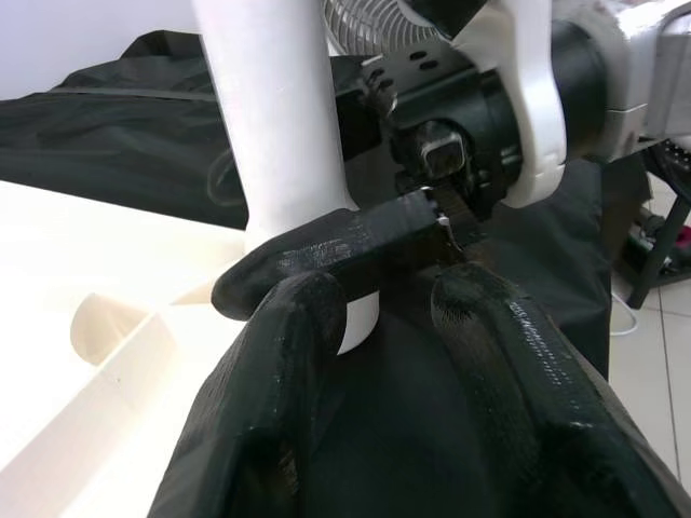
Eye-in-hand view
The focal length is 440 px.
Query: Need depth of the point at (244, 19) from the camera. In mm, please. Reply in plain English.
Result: The camera sees the point at (244, 19) at a depth of 123 millimetres.
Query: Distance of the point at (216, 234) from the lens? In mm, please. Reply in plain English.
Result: Along the camera's viewing axis, the point at (216, 234) is 197 millimetres out.
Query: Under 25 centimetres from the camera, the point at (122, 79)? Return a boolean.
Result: False
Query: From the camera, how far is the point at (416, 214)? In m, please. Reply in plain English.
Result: The z-distance from the camera to the point at (416, 214) is 0.124 metres.
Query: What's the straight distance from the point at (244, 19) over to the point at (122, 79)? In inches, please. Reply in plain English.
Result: The distance separating the point at (244, 19) and the point at (122, 79) is roughly 17.0 inches.
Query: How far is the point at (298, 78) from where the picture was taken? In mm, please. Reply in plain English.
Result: The point at (298, 78) sits 133 millimetres from the camera.
